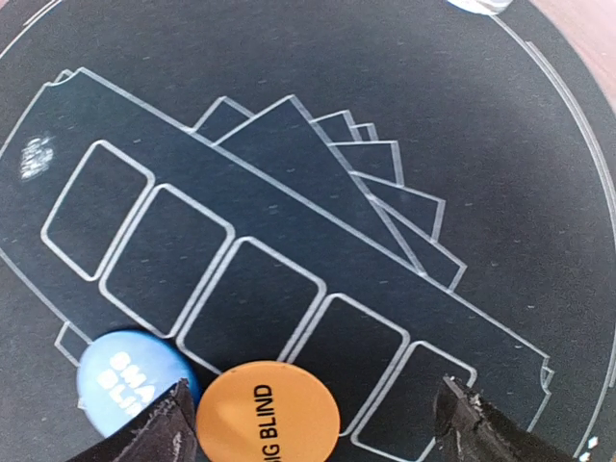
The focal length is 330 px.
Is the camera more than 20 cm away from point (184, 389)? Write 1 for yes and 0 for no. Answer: 0
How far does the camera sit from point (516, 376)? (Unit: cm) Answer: 11.1 cm
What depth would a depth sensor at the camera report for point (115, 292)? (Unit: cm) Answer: 9.9 cm
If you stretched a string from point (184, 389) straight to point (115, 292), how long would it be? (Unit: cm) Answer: 4.2 cm
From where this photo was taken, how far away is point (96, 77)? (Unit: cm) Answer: 10.8 cm
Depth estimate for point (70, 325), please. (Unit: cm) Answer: 9.5 cm
